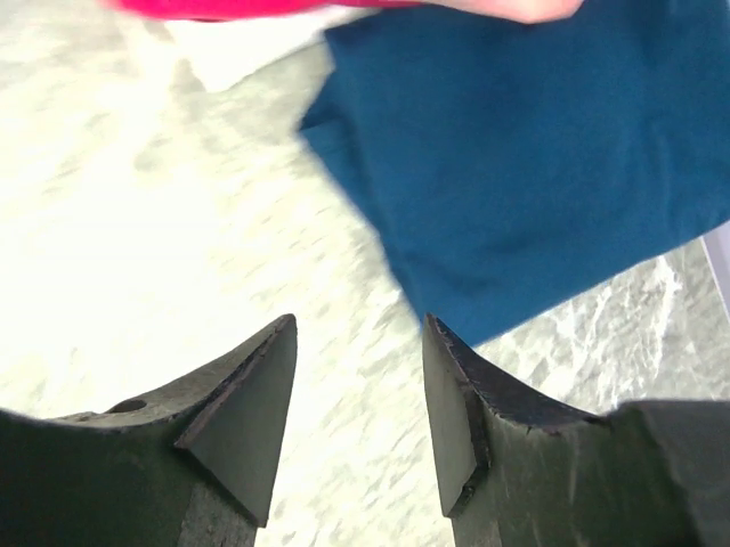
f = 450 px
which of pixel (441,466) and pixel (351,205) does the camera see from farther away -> pixel (351,205)
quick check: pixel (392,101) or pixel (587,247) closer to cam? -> pixel (392,101)
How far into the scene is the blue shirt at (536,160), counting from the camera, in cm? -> about 25.7 cm
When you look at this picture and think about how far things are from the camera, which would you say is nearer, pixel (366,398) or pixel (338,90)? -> pixel (338,90)
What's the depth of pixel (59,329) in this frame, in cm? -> about 26.9 cm
